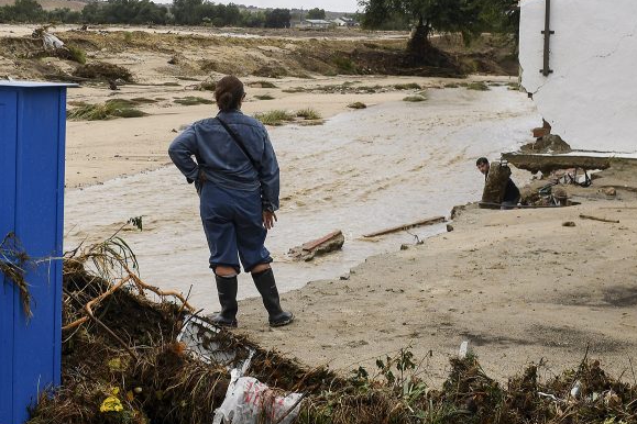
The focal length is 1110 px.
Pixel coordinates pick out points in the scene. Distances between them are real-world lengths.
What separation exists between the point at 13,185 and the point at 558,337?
420 centimetres

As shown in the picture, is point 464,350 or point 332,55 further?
point 332,55

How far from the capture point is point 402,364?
6.13 m

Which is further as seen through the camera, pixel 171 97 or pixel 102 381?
pixel 171 97

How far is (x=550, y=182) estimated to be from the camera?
57.7 feet

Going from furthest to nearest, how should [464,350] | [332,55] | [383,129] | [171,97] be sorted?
[332,55]
[171,97]
[383,129]
[464,350]

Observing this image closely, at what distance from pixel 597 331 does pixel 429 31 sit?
59446 mm

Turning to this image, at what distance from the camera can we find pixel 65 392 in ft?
17.8

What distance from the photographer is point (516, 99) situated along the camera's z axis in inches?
1824

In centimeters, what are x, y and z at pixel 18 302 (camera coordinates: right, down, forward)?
(-139, 42, 507)

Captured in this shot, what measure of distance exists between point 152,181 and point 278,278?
7.78 m

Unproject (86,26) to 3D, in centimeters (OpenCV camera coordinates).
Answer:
(-1438, -1149, 6771)

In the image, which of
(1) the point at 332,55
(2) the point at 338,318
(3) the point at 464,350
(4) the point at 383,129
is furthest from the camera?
(1) the point at 332,55

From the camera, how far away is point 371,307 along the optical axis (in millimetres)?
9145

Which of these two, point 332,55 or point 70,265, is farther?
point 332,55

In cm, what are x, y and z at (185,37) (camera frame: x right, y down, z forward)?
(-709, -930, 5860)

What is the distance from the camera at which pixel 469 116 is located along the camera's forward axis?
3704cm

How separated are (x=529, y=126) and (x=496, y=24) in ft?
13.7

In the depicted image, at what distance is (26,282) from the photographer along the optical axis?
5056 mm

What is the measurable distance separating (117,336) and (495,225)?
321 inches

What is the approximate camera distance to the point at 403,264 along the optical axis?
1128 cm

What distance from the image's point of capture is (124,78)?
43091mm

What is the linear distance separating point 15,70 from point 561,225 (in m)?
32.0
